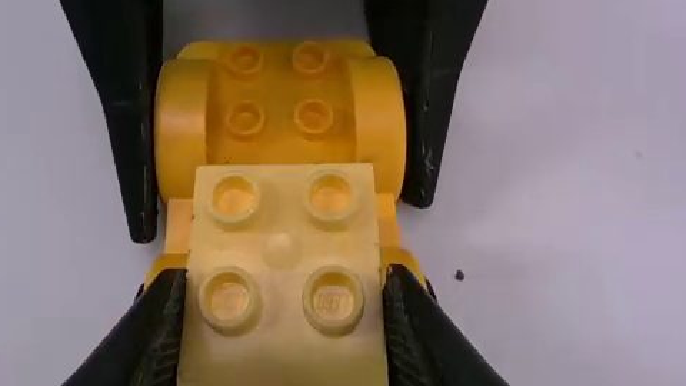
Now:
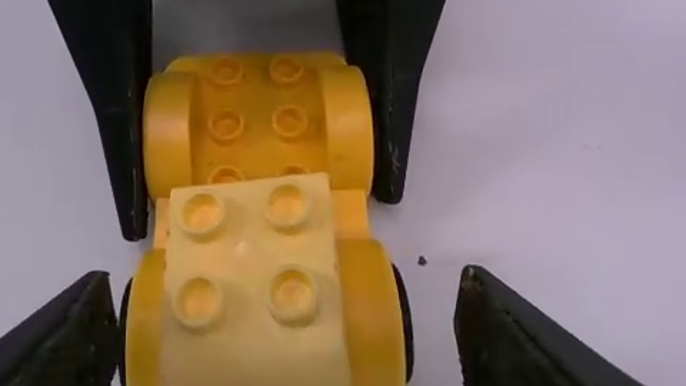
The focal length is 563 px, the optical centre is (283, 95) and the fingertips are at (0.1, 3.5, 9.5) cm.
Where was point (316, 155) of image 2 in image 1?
[343, 154]
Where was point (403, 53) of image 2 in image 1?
[442, 44]
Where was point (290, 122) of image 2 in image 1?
[314, 117]
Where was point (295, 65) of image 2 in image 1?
[319, 54]
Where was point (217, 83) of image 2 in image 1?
[236, 73]
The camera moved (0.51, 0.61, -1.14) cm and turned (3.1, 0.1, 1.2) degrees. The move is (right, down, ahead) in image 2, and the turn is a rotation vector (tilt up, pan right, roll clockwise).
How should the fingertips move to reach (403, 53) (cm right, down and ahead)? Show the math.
Match in image 1: (442, 44)
Lens distortion: small
With the camera's turn undone = (442, 44) rotated by (-3.1, -0.1, -1.2) degrees = (440, 71)
Shift in x = 440 − 403 = 37 px
Pixels from centre = 440 − 283 = 157 px
Depth = (focal length × move right − pixels from centre × move ahead) / shift = (563 × 0.51 − 157 × (-1.14)) / 37 = (287.13 − (-178.98)) / 37 = 466.11 / 37 = 12.6 cm
Right of the camera = (x − centre x) × depth / focal length = (403 − 283) × 12.6 / 563 = 2.7 cm
Down from the camera = (y − centre y) × depth / focal length = (53 − 95) × 12.6 / 563 = -0.9 cm
From the fingertips = (right, down, depth) − fingertips = (2.7, -0.9, 12.6) − (0.1, 3.5, 9.5) = (2.6, -4.4, 3.1) cm
Would the fingertips close on that exact spot? no
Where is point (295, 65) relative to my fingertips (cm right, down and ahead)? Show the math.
Match in image 1: (319, 54)
Lens distortion: small
With the camera's turn undone = (319, 54) rotated by (-3.1, -0.1, -1.2) degrees = (317, 84)
Shift in x = 317 − 295 = 22 px
Pixels from centre = 317 − 283 = 34 px
Depth = (focal length × move right − pixels from centre × move ahead) / shift = (563 × 0.51 − 34 × (-1.14)) / 22 = (287.13 − (-38.76)) / 22 = 325.89 / 22 = 14.8 cm
Right of the camera = (x − centre x) × depth / focal length = (295 − 283) × 14.8 / 563 = 0.3 cm
Down from the camera = (y − centre y) × depth / focal length = (65 − 95) × 14.8 / 563 = -0.8 cm
From the fingertips = (right, down, depth) − fingertips = (0.3, -0.8, 14.8) − (0.1, 3.5, 9.5) = (0.2, -4.3, 5.3) cm
Would the fingertips close on that exact spot? no
